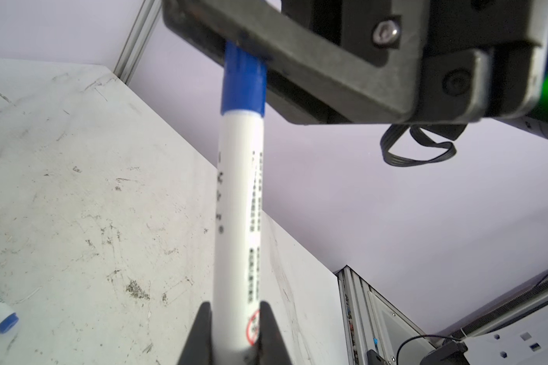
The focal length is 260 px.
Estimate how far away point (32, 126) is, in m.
0.349
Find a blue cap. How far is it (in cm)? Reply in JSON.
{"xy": [243, 86], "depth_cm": 7.3}
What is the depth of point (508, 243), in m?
0.564
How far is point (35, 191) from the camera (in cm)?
28.9
